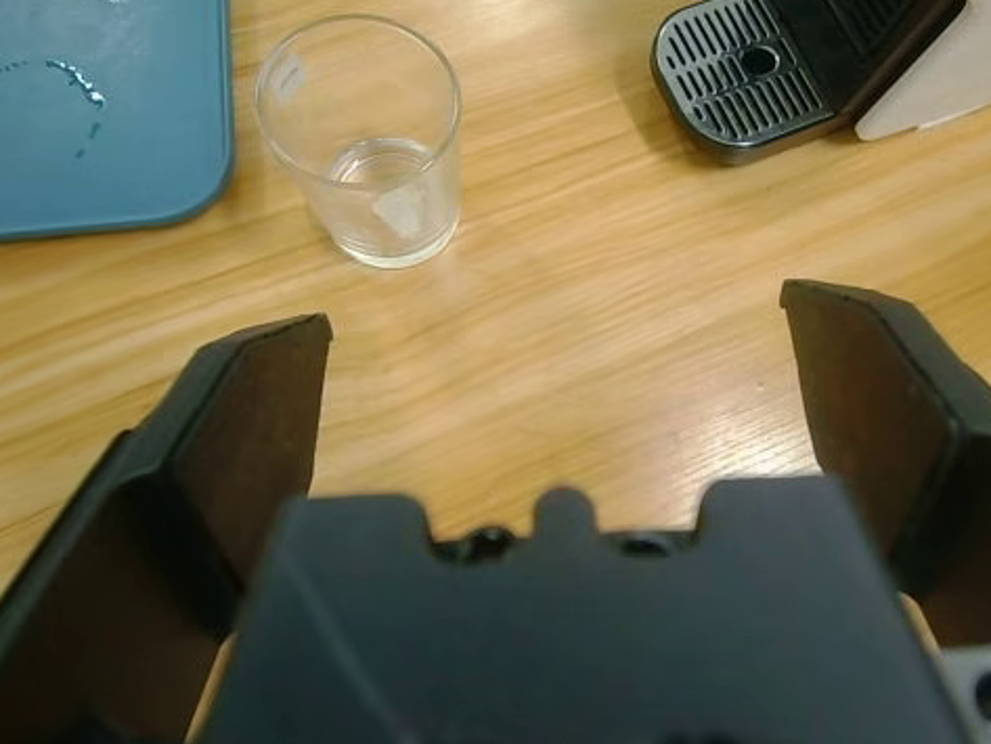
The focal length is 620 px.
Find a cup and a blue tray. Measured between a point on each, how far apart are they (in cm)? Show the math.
Cup: at (357, 93), depth ≈ 29.1 cm
Blue tray: at (45, 91), depth ≈ 29.5 cm
Difference in the image plane ≈ 15.3 cm
Depth difference = 29.5 - 29.1 = 0.4 cm
Distance = √(difference in the image plane² + depth difference²) = √(15.3² + 0.4²) = 15.3 cm
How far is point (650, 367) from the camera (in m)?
0.299
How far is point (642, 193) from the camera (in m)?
0.320
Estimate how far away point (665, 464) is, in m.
0.289
